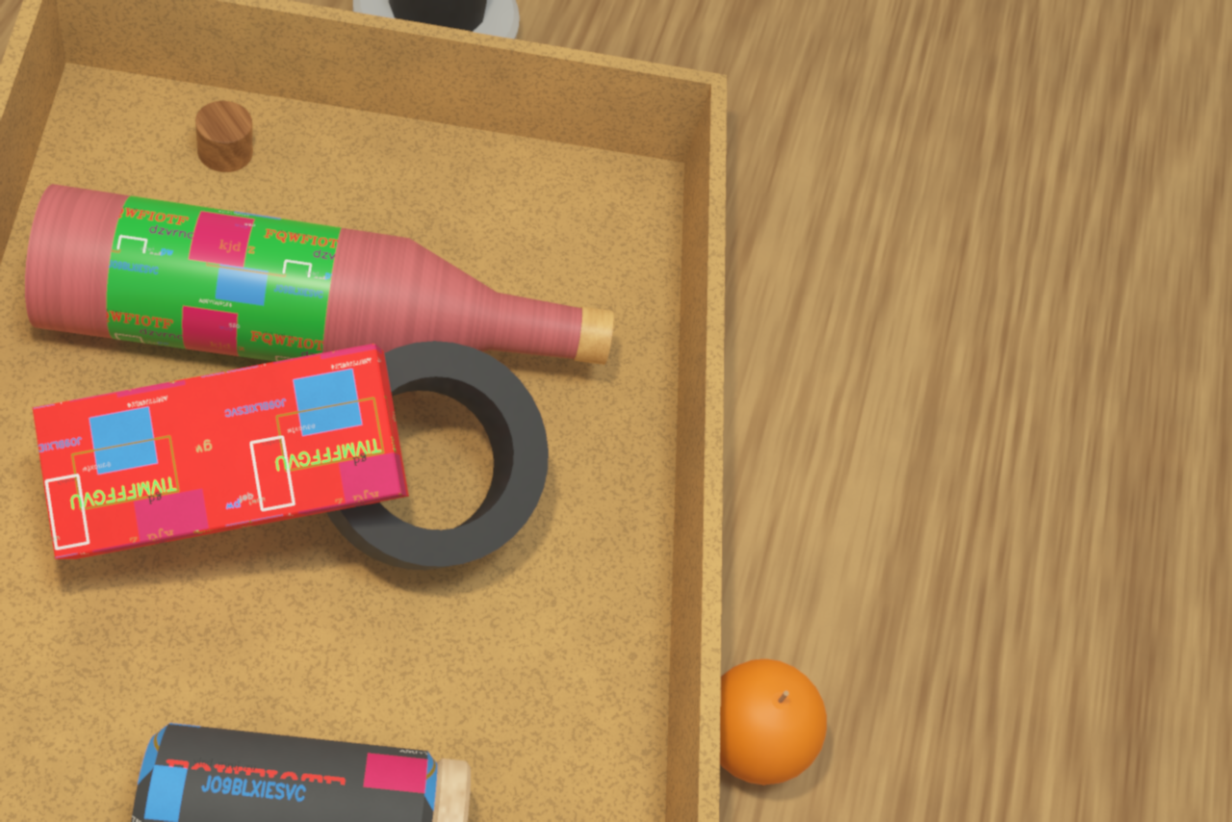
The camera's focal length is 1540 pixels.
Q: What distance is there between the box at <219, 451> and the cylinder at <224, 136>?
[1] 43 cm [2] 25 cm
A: 2
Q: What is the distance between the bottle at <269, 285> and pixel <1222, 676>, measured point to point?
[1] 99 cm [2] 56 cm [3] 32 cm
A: 2
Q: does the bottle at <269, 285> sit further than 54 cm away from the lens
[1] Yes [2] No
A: 1
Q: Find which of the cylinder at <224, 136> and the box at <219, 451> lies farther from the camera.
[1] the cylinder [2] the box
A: 1
